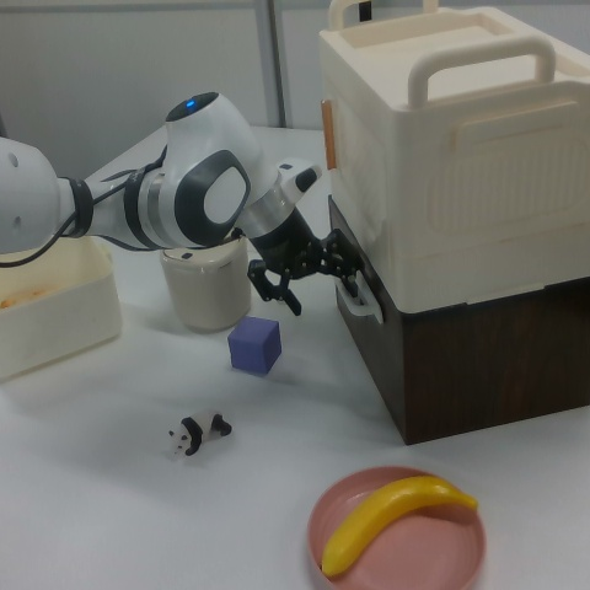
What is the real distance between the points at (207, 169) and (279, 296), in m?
0.274
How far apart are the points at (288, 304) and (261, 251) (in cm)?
12.0
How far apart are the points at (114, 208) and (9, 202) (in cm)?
23.6
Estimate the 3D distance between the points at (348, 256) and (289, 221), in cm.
9.5
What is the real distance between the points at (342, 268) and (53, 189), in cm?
44.4
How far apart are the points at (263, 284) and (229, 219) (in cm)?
21.0
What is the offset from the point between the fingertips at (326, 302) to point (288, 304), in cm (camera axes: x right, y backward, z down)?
-5.4, 0.4, 0.2
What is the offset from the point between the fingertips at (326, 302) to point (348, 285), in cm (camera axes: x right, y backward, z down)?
2.6, 4.3, -2.4
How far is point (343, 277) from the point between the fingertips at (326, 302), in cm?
6.7
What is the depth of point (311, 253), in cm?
97.5
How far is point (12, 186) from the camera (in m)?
0.640
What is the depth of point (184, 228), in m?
0.811
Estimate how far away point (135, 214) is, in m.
0.847
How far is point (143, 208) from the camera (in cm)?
83.7
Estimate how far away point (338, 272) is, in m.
0.990
